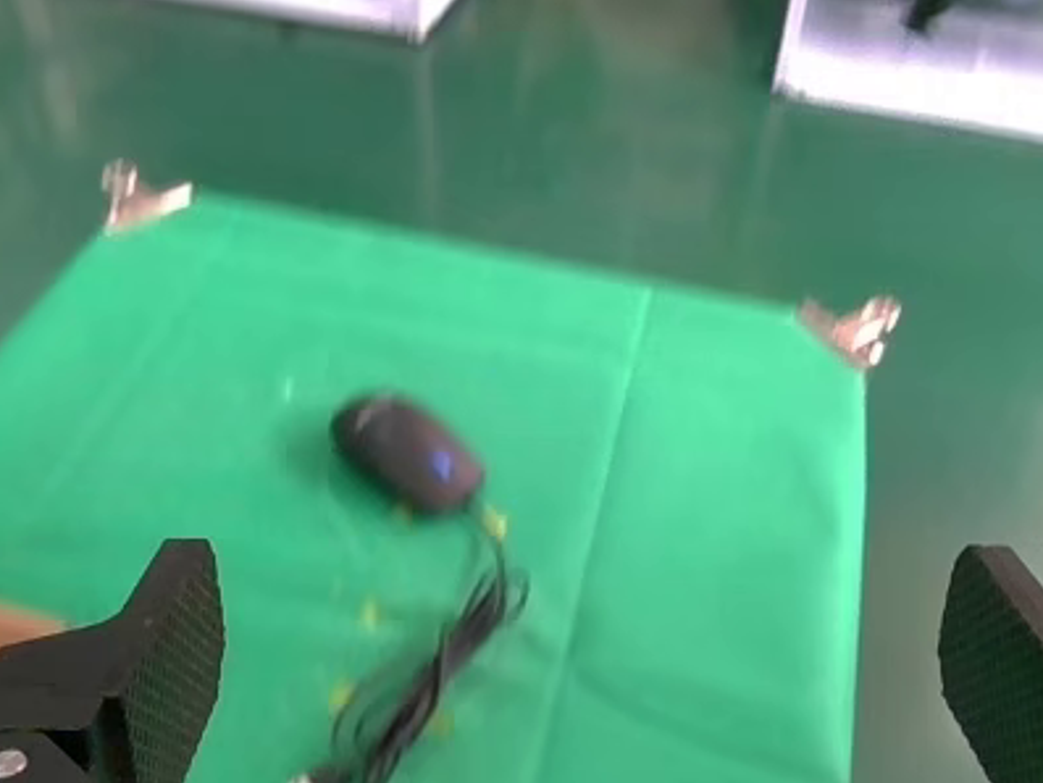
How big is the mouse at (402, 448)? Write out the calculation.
Actual size ~ 9.4 cm
Edge pixels: (354, 400), (464, 510)
Apparent size = sqrt((464 - 354)**2 + (510 - 400)**2) = 156 px
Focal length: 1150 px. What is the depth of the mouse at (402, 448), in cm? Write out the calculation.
Depth = focal length * actual size / apparent size = 1150 * 9.4 / 156 = 69.3 cm
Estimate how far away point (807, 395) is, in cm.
74.6
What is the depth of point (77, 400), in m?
0.709
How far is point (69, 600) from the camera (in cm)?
61.1
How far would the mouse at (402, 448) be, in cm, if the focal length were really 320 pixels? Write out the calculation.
Depth = focal length * actual size / apparent size = 320 * 9.4 / 156 = 19.3 cm
